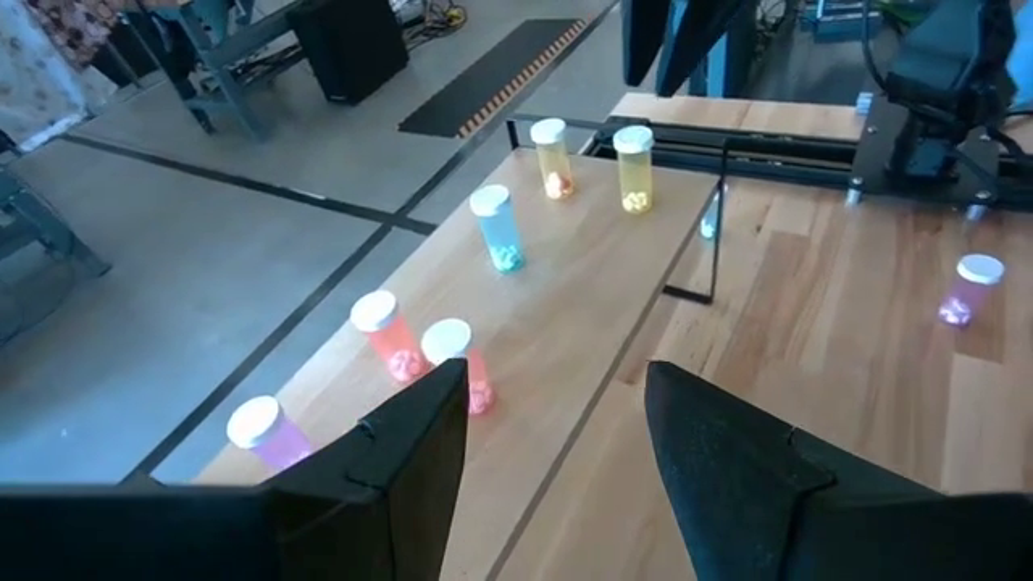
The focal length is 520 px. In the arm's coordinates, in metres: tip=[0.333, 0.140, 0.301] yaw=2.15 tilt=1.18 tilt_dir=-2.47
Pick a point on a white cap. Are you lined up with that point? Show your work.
White cap: at (446, 339)
Spot straight below the gripper: below the image
Offset right in the image: about -0.072 m
Offset up in the image: about 0.116 m
Image right, in the arm's axes = (cos(yaw), sin(yaw)) = (cos(2.15), sin(2.15)) = (-0.547, 0.837)
Image up, in the arm's axes = (-sin(yaw), cos(yaw)) = (-0.837, -0.547)
Move = offset right * image right + offset up * image up = -0.072 * (-0.547, 0.837) + 0.116 * (-0.837, -0.547) = (-0.058, -0.124) m
New position = tip + move = (0.333, 0.140) + (-0.058, -0.124) = (0.275, 0.016) m
Length of the move = sqrt((-0.058)^2 + (-0.124)^2) = 0.137 m
Lined up (within 0.02 m)? 0.137 >= 0.02, so no
